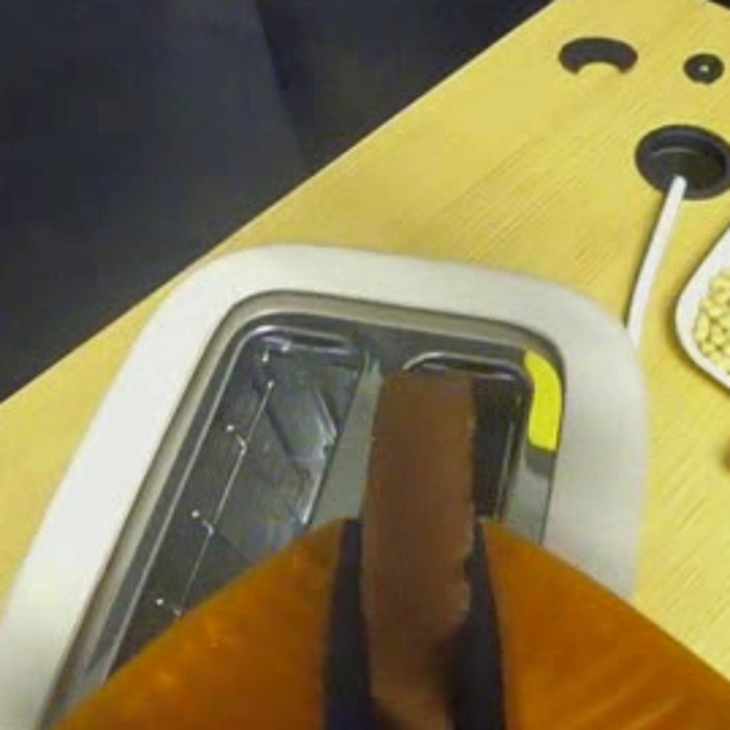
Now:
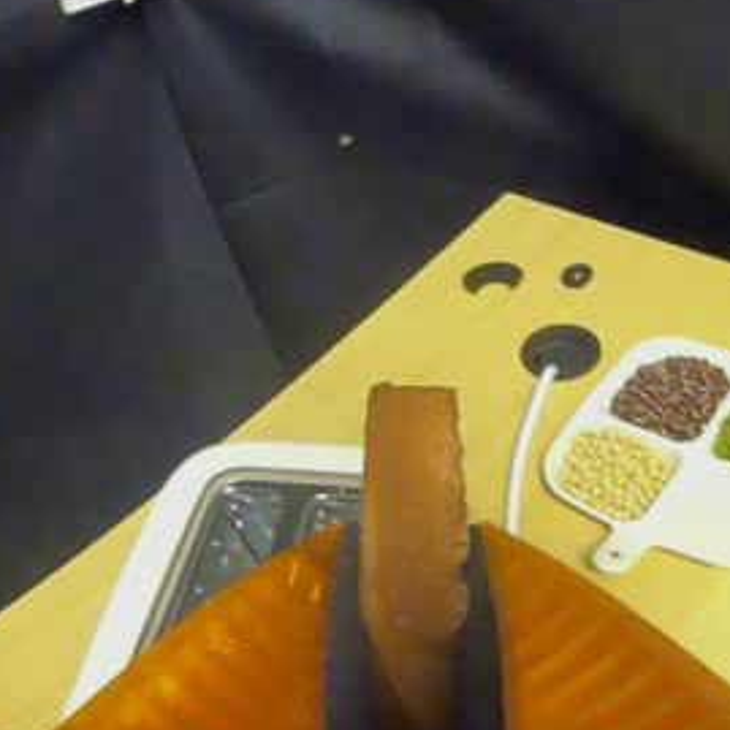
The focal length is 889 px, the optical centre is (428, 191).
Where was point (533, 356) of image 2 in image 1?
[652, 163]
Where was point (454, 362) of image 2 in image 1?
[547, 156]
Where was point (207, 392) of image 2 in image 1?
[219, 171]
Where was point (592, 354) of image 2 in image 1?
[729, 171]
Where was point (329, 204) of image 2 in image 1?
out of view
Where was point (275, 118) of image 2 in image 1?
out of view
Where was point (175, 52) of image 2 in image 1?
out of view
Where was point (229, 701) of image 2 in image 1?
on the gripper
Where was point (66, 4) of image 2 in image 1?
out of view
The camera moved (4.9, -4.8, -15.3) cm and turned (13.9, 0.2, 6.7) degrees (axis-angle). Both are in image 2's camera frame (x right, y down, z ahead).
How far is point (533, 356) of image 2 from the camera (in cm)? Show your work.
Match in image 1: (652, 163)
Lens distortion: too large to triangulate
Depth ≈ 60.3 cm
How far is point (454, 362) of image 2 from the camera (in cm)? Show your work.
Match in image 1: (547, 156)
Lens distortion: too large to triangulate
Depth ≈ 61.1 cm
